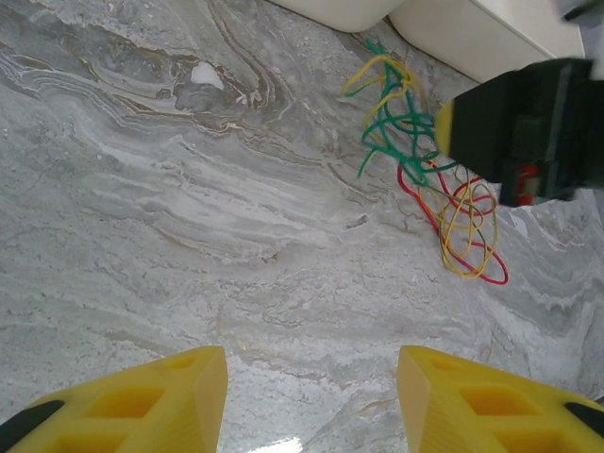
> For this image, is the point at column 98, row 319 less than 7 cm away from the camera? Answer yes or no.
no
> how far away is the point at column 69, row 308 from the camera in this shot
17.6 cm
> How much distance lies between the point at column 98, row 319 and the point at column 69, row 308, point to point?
1.4 cm
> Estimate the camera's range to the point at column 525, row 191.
17.7 cm
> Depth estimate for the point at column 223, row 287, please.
21.8 cm
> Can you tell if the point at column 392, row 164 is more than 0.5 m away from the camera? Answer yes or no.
no
